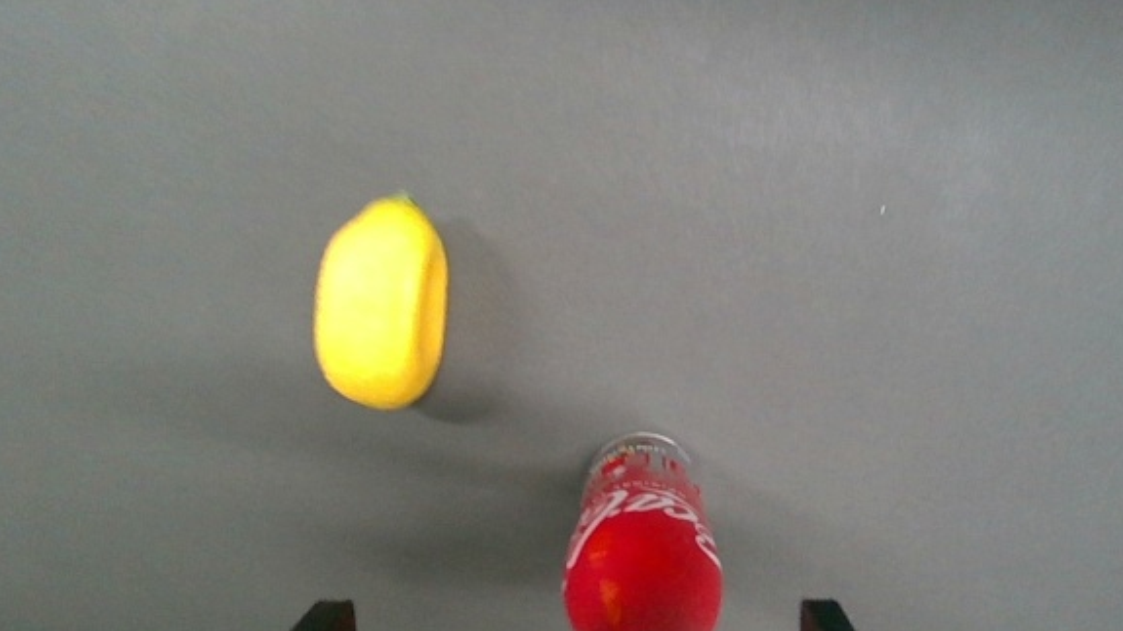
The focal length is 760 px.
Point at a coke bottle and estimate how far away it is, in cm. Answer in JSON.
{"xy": [639, 565], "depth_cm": 20.6}
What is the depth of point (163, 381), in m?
0.333
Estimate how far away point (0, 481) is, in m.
0.340
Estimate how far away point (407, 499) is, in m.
0.339
